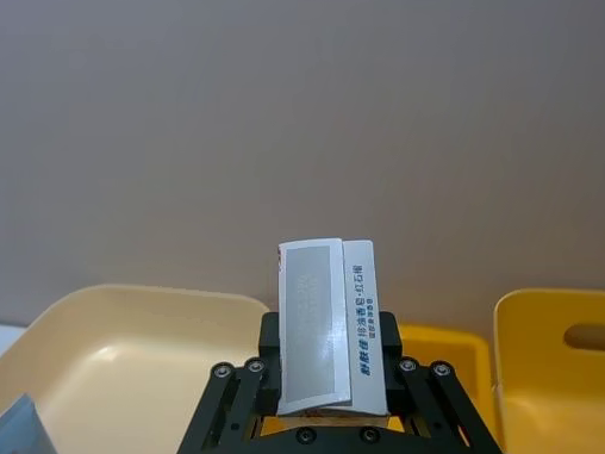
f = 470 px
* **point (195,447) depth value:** 4.9 in
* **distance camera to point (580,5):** 10.4 in
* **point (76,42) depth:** 13.9 in
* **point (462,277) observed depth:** 15.1 in
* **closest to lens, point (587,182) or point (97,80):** point (587,182)
